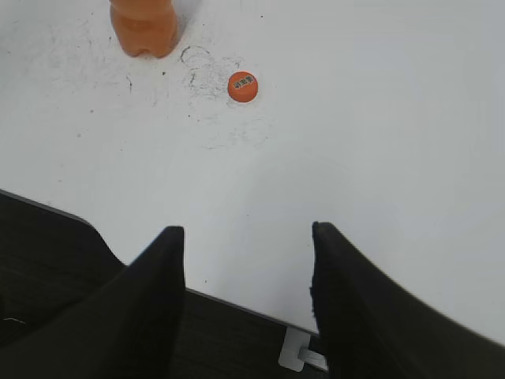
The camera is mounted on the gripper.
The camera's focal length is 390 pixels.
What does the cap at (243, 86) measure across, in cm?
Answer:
2.9 cm.
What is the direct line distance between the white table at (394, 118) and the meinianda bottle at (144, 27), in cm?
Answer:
25.2 cm.
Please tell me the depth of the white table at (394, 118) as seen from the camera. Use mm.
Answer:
384 mm.
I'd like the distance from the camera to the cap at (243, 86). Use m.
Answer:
0.368 m.
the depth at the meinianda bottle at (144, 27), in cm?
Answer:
34.8 cm.
